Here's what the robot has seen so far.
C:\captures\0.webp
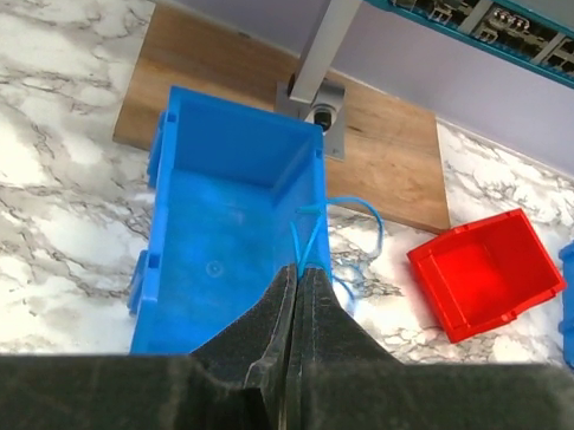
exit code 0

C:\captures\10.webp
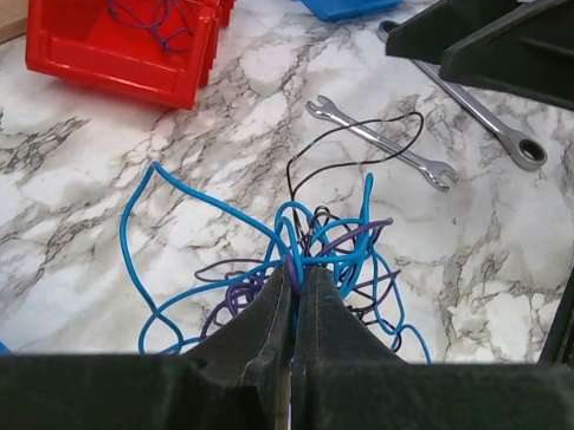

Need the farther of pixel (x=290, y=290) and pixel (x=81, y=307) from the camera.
pixel (x=81, y=307)
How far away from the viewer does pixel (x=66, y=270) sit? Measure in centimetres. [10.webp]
about 29.4 centimetres
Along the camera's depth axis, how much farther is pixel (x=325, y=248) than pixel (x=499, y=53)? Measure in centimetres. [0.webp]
about 6.1 centimetres
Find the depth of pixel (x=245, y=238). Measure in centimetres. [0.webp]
about 50.5 centimetres
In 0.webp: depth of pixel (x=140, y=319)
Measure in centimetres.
about 33.3 centimetres
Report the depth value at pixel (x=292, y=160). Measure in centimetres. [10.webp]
about 38.1 centimetres
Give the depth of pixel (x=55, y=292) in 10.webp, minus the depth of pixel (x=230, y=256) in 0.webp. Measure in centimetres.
-20.2 centimetres
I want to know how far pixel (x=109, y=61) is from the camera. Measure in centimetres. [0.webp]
about 55.0 centimetres
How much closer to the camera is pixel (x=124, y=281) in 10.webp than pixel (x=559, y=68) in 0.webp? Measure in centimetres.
4.9 centimetres
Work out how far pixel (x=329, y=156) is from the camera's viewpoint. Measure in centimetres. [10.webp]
about 39.3 centimetres
